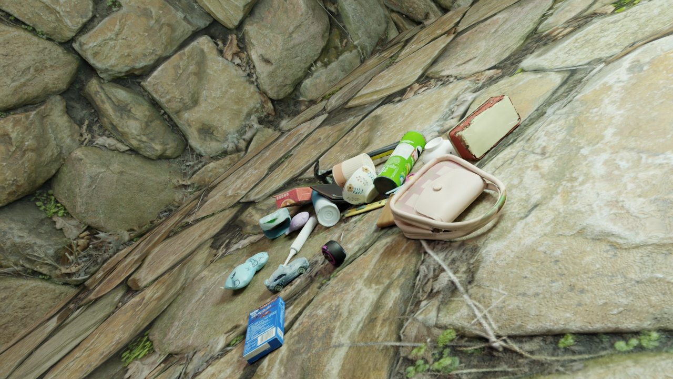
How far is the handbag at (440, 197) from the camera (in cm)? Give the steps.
Edges: (389, 200), (506, 199)
Physical size across the line of sight ≈ 23.6 cm
Size in the image = √((506 − 389)² + (200 − 199)²) = 117 px
Focal length ≈ 480 px
Depth = focal length × physical size / size in the image = 480 × 23.6 / 117 = 96.8 cm
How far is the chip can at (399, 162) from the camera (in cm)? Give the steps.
Edges: (420, 132), (380, 194)
Physical size across the line of sight ≈ 20.1 cm
Size in the image = √((420 − 380)² + (194 − 132)²) = 74 px
Depth = focal length × physical size / size in the image = 480 × 20.1 / 74 = 130.4 cm
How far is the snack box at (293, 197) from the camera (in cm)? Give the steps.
Edges: (275, 201), (312, 190)
Physical size across the line of sight ≈ 12.5 cm
Size in the image = √((312 − 275)² + (201 − 190)²) = 39 px
Depth = focal length × physical size / size in the image = 480 × 12.5 / 39 = 153.8 cm
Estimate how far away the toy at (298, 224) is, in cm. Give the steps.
Edges: (285, 234), (308, 212)
Physical size across the line of sight ≈ 9.4 cm
Size in the image = √((308 − 285)² + (234 − 212)²) = 32 px
Depth = focal length × physical size / size in the image = 480 × 9.4 / 32 = 141.0 cm
